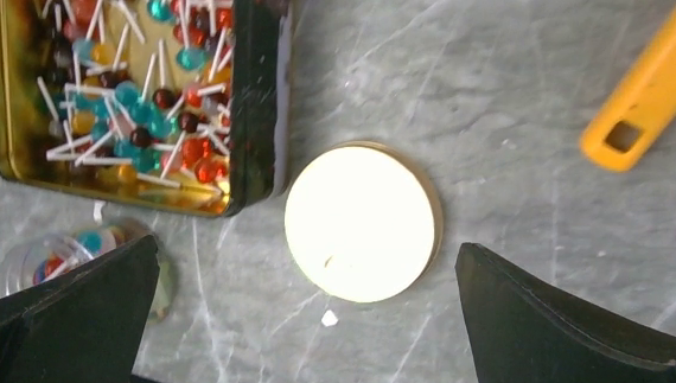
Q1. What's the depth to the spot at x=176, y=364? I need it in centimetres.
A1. 34.6 cm

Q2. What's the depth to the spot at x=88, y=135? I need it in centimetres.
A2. 32.3 cm

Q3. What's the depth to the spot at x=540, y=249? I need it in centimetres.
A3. 24.8 cm

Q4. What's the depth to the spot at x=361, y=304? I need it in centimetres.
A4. 28.8 cm

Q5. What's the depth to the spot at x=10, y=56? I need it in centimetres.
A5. 29.7 cm

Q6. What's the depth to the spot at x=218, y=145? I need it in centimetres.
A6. 28.1 cm

